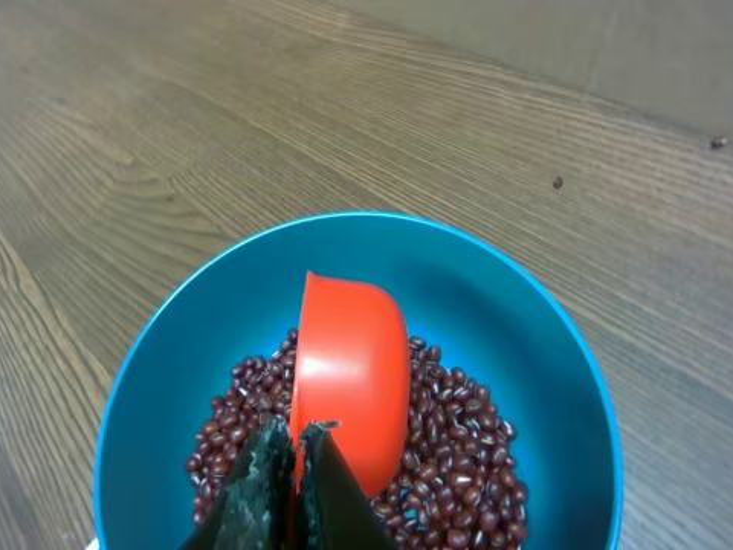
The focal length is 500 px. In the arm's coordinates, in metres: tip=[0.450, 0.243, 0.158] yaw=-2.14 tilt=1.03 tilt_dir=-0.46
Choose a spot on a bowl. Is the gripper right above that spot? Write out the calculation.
Bowl: pixel (477, 304)
Where the gripper would land: (371, 544)
Offset right in the picture ≈ 0.054 m
Offset up in the picture ≈ 0.076 m
Picture right, in the arm's axes = (cos(yaw), sin(yaw)) = (cos(-2.14), sin(-2.14)) = (-0.539, -0.842)
Picture up, in the arm's axes = (-sin(yaw), cos(yaw)) = (0.842, -0.539)
Move = offset right × picture right + offset up × picture up = 0.054 × (-0.539, -0.842) + 0.076 × (0.842, -0.539) = (0.035, -0.086) m
New position = tip + move = (0.450, 0.243) + (0.035, -0.086) = (0.485, 0.157) m
Distance to move = √(0.035² + (-0.086)²) = 0.093 m
Lined up (within 0.02 m)? 0.093 ≥ 0.02, so no
